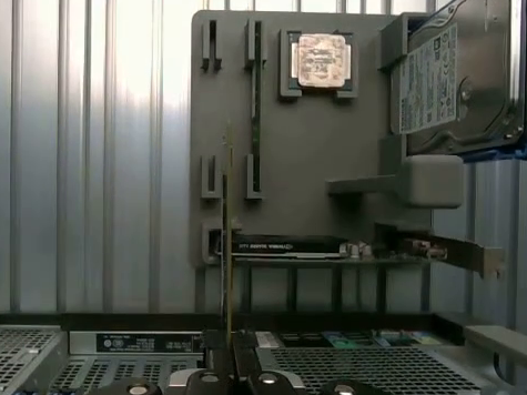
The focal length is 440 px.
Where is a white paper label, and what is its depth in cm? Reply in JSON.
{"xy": [427, 69], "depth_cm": 30.8}
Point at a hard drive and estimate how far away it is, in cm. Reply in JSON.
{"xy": [459, 78], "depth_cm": 27.1}
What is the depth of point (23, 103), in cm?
36.9
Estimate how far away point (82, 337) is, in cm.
35.4
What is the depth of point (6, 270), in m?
0.369
